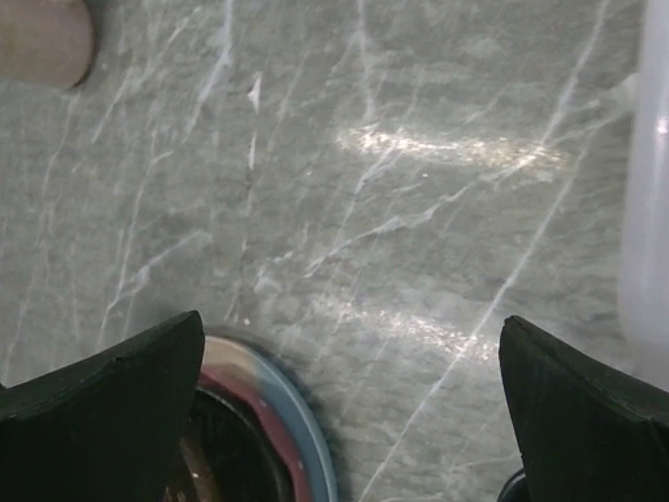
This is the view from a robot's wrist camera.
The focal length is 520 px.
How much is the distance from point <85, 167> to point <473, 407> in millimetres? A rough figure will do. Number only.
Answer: 400
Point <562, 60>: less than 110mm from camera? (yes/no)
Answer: No.
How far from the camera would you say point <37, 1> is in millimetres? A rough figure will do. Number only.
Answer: 418
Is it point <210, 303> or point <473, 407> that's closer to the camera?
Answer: point <473, 407>
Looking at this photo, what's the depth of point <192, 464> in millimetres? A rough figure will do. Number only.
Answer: 375
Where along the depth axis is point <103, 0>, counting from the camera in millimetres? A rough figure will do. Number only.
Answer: 448
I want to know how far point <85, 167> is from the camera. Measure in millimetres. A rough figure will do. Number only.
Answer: 486
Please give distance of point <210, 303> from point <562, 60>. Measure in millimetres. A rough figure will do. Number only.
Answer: 292
